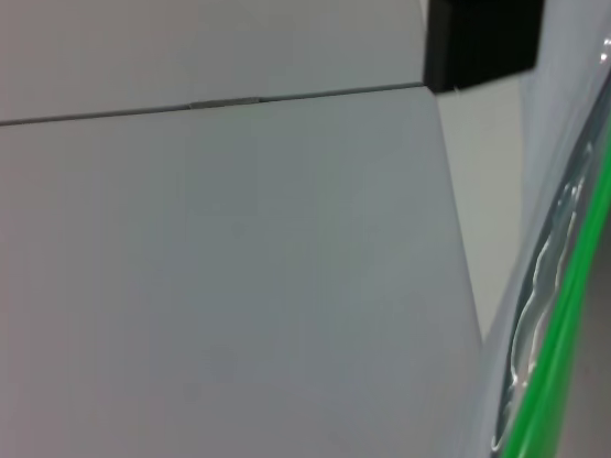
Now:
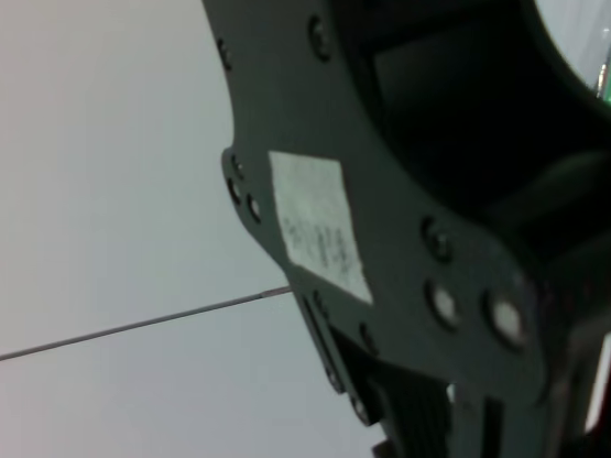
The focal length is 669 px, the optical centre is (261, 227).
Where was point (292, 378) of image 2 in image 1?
[211, 195]
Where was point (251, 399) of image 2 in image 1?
[166, 210]
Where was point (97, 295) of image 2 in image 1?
[8, 80]
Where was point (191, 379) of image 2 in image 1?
[104, 183]
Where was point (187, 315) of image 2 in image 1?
[107, 116]
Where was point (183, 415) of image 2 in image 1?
[93, 218]
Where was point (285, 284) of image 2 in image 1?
[216, 98]
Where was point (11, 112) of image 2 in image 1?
out of view
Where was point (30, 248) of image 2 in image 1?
out of view
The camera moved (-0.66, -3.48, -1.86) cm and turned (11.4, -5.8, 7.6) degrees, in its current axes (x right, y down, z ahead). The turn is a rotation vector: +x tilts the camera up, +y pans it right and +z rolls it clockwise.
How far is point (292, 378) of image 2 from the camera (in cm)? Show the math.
In image 1: (211, 195)
Lens distortion: small
Corrected for the turn = (211, 195) rotated by (-11.4, 5.8, -7.6) degrees = (284, 331)
Shift in y = 331 − 378 = -47 px
Pixels from centre = 331 − 227 = 104 px
Depth = (focal length × move down − pixels from centre × move ahead) / shift = (669 × (-3.48) − 104 × (-1.86)) / (-47) = (-2328.12 − (-193.44)) / (-47) = -2134.68 / (-47) = 45.4 cm
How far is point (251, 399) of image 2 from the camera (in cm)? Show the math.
In image 1: (166, 210)
Lens distortion: small
Corrected for the turn = (166, 210) rotated by (-11.4, 5.8, -7.6) degrees = (241, 352)
Shift in y = 352 − 399 = -47 px
Pixels from centre = 352 − 227 = 125 px
Depth = (focal length × move down − pixels from centre × move ahead) / shift = (669 × (-3.48) − 125 × (-1.86)) / (-47) = (-2328.12 − (-232.5)) / (-47) = -2095.62 / (-47) = 44.6 cm
